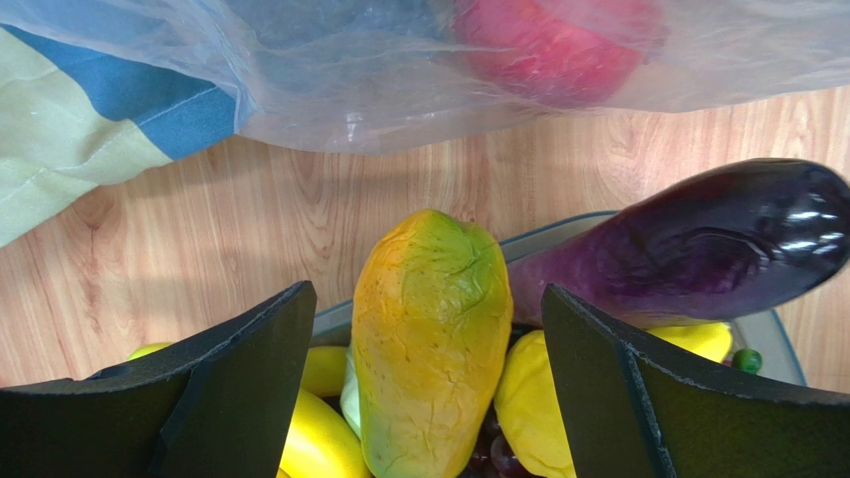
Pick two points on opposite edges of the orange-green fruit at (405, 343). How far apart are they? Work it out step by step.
Real span ~ 6.0 cm
Edge pixels: (351, 337), (505, 355)
Apparent span = sqrt((505 - 351)**2 + (355 - 337)**2) = 155 px
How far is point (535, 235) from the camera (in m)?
0.20
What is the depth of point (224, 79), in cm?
20.0
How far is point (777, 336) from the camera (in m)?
0.20
